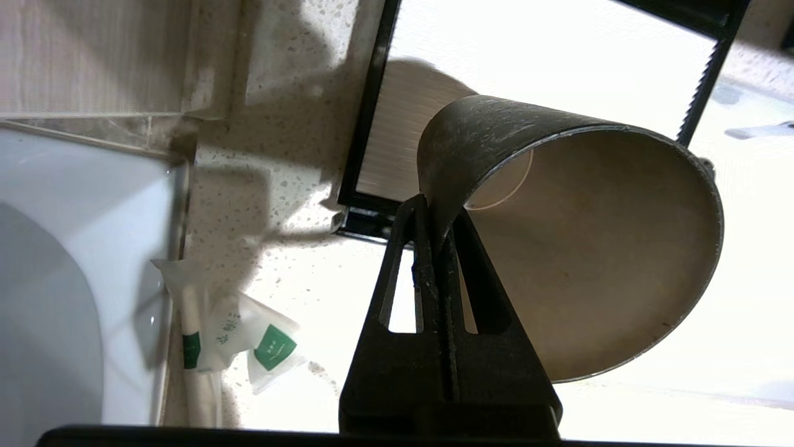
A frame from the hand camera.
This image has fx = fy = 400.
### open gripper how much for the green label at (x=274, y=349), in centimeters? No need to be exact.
3 centimeters or so.

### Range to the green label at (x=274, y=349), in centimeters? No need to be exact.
Roughly 30 centimeters.

